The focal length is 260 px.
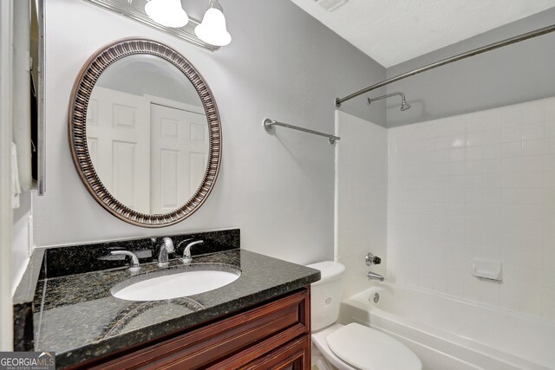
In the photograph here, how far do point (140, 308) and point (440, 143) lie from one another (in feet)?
8.11

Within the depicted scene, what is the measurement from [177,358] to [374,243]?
207 cm

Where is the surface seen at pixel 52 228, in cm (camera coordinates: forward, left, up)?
(90, 77, -15)

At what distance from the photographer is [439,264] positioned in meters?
2.24

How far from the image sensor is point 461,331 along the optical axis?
1.96m

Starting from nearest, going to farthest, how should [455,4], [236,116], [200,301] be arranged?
[200,301], [236,116], [455,4]

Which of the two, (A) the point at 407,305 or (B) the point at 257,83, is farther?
(A) the point at 407,305

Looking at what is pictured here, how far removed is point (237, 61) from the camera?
1406 millimetres

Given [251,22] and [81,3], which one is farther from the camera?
[251,22]

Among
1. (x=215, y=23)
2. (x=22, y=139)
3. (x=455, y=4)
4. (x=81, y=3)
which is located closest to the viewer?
(x=22, y=139)

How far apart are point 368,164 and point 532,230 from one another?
119cm

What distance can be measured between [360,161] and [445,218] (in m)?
0.86

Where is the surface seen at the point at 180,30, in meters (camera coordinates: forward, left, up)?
(1.19, 0.44, 0.70)

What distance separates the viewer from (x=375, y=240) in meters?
2.41

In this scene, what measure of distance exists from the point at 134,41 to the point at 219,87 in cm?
40

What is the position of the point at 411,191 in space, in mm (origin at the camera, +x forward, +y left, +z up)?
(2426, -1233, -56)

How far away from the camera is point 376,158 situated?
2451 mm

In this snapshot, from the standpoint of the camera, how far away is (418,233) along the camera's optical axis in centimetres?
237

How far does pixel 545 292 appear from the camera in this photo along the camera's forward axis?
177 centimetres

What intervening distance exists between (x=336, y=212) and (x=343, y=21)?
139cm

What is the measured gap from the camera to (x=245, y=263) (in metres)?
1.08

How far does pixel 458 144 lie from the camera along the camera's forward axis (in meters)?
2.17

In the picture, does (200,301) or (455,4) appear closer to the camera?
(200,301)
